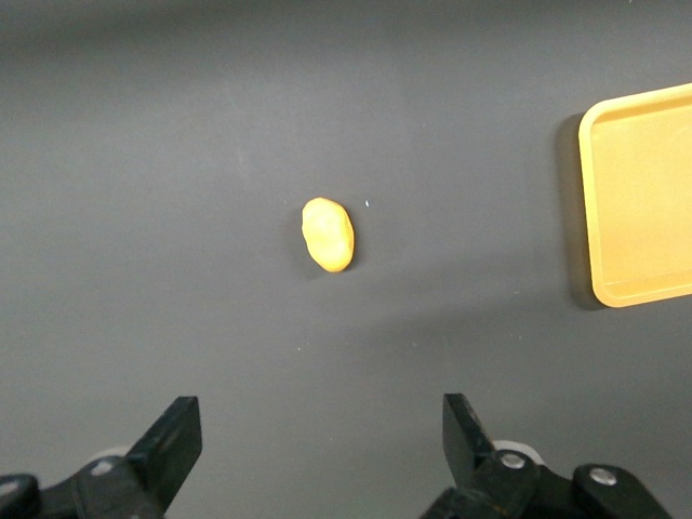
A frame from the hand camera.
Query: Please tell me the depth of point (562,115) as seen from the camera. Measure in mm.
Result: About 527 mm.
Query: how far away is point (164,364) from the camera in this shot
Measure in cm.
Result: About 58.0 cm.
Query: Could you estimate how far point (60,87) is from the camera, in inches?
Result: About 20.3 in.
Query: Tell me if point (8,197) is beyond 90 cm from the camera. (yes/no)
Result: No.
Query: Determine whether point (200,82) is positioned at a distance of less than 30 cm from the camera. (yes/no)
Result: No.
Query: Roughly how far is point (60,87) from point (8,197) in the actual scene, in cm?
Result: About 15.9 cm.
